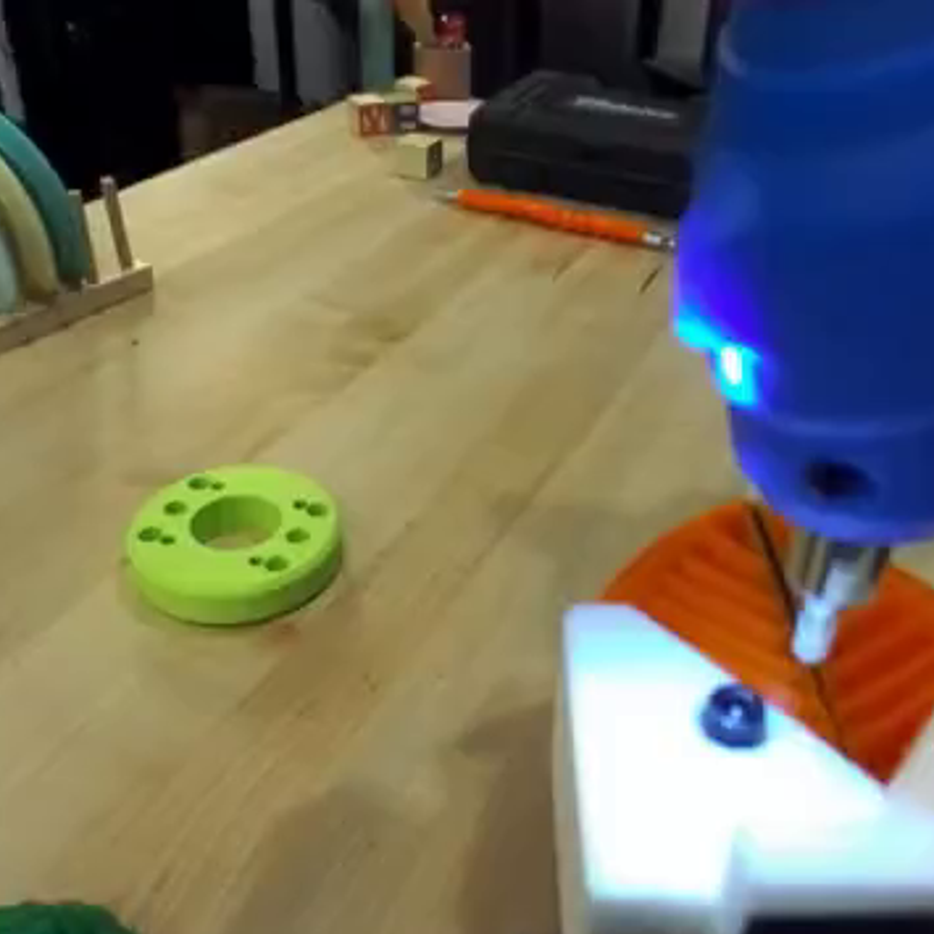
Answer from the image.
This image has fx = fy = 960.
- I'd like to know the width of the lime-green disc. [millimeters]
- 87 mm
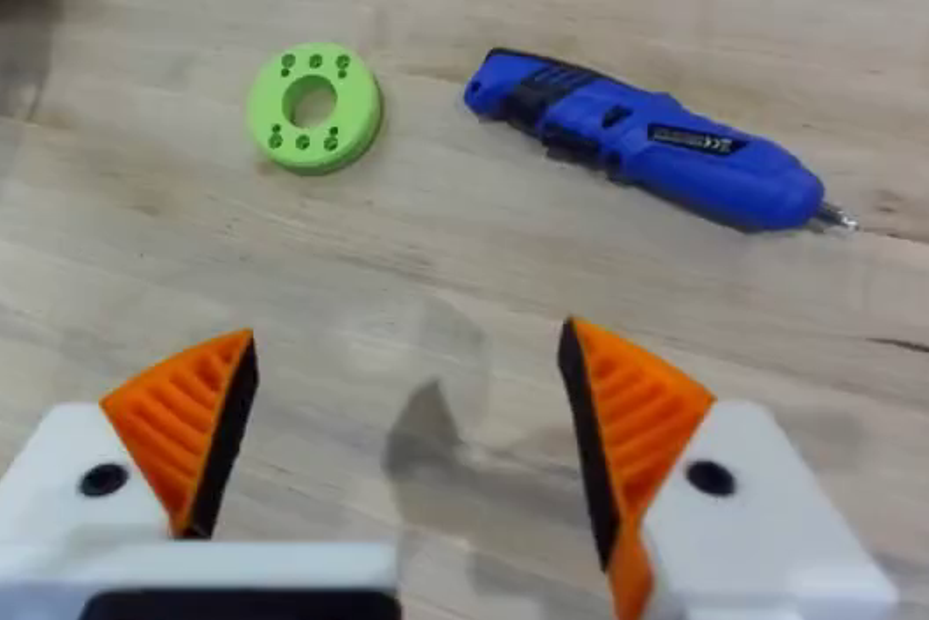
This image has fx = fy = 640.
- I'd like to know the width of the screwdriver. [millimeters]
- 51 mm
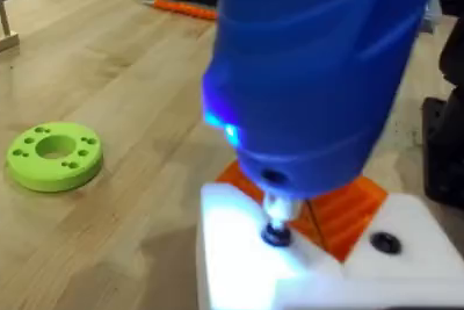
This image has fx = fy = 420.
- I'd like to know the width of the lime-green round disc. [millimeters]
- 88 mm
